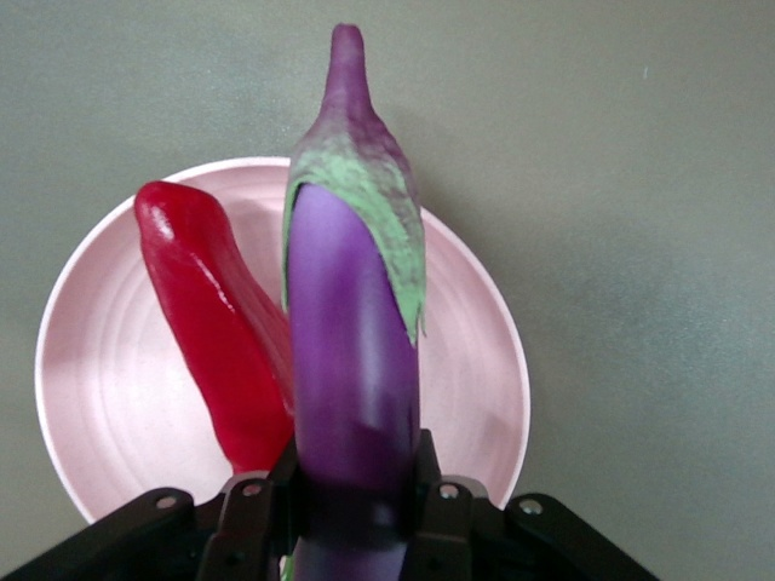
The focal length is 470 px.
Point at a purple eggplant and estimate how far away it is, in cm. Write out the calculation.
Position in the image: (354, 287)
Edges: (286, 303), (423, 303)
Apparent size = 423 - 286 = 137 px
Physical size ≈ 3.3 cm
Depth = focal length × physical size / apparent size = 470 × 3.3 / 137 = 11.3 cm
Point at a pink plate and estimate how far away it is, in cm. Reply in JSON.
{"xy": [125, 420], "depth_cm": 20.9}
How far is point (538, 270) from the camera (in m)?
0.20
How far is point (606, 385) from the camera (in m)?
0.20
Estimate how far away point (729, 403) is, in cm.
20.5
